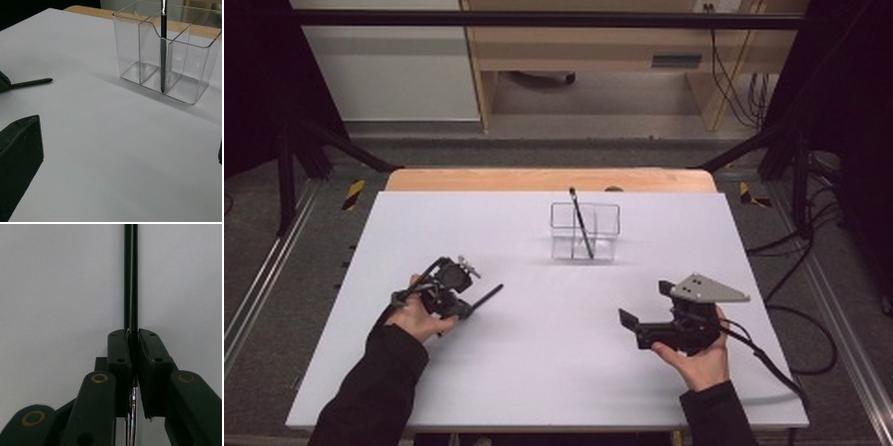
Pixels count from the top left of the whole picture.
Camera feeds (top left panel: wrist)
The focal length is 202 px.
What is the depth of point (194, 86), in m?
0.246
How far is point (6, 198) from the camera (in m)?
0.065
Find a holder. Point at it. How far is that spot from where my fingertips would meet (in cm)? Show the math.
Where the fingertips would meet: pixel (128, 122), depth ≈ 11.2 cm
Holder: pixel (170, 51), depth ≈ 23.6 cm
Forward = object depth − fingertip depth = 23.6 − 11.2 = 12.4 cm
Right of the fingertips ≈ 5.9 cm
Down from the fingertips ≈ -7.6 cm
Straight-line distance = √(forward² + right² + down²) = √(12.4² + 5.9² + (-7.6)²) = 15.7 cm
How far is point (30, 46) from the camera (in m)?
0.450
